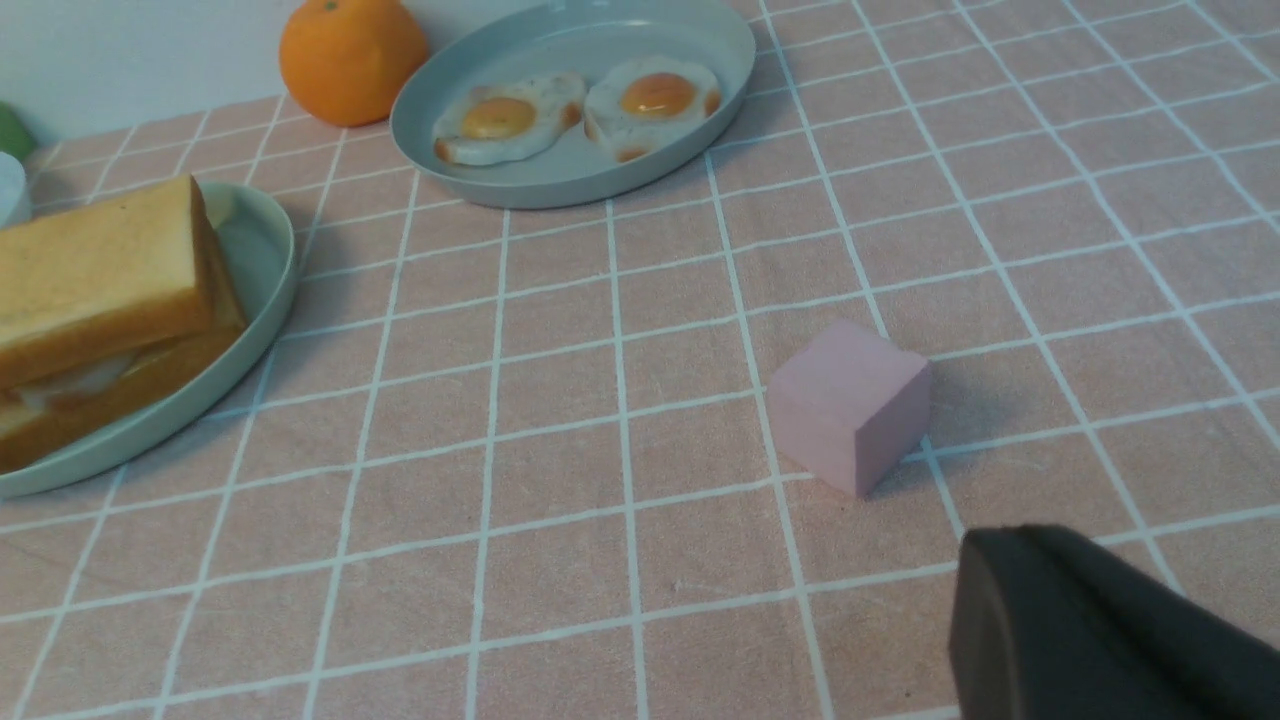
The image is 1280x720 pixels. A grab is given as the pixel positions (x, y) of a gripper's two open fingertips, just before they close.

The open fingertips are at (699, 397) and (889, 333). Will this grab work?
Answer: No

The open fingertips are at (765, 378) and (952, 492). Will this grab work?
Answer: Yes

